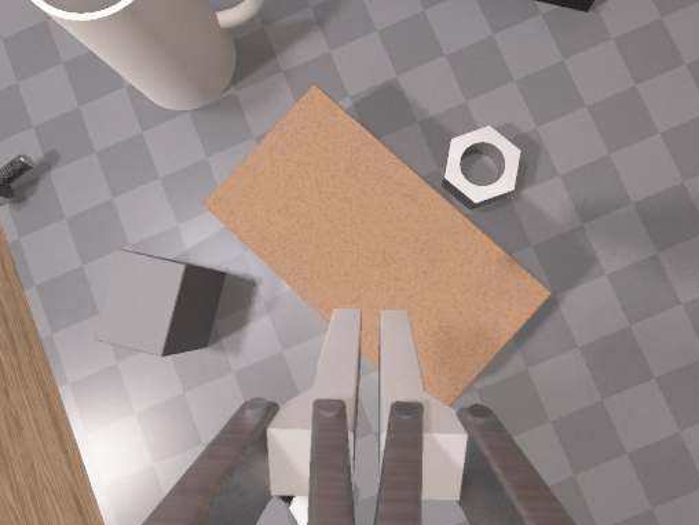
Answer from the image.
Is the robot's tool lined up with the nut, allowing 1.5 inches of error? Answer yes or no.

no

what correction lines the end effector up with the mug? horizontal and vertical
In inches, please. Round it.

4 inches to the left, 4 inches up

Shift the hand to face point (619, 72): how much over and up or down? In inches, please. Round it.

6 inches to the right, 3 inches up

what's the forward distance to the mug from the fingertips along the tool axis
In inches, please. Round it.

5 inches

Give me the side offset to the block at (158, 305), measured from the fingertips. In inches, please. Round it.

4 inches to the left

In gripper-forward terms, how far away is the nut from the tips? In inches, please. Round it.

6 inches

